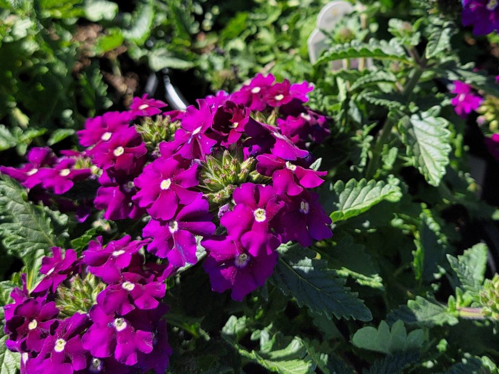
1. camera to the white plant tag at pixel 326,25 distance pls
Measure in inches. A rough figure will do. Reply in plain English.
In this image, the depth of the white plant tag at pixel 326,25 is roughly 11 in.
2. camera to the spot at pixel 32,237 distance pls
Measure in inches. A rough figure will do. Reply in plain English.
In this image, the depth of the spot at pixel 32,237 is roughly 8 in.
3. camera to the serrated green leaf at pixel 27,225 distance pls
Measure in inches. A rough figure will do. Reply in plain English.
In this image, the depth of the serrated green leaf at pixel 27,225 is roughly 8 in.
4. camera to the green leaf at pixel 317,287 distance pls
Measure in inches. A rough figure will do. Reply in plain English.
In this image, the depth of the green leaf at pixel 317,287 is roughly 8 in.
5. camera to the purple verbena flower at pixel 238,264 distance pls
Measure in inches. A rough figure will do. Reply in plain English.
In this image, the depth of the purple verbena flower at pixel 238,264 is roughly 7 in.
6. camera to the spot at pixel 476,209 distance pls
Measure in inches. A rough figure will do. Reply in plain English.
In this image, the depth of the spot at pixel 476,209 is roughly 11 in.
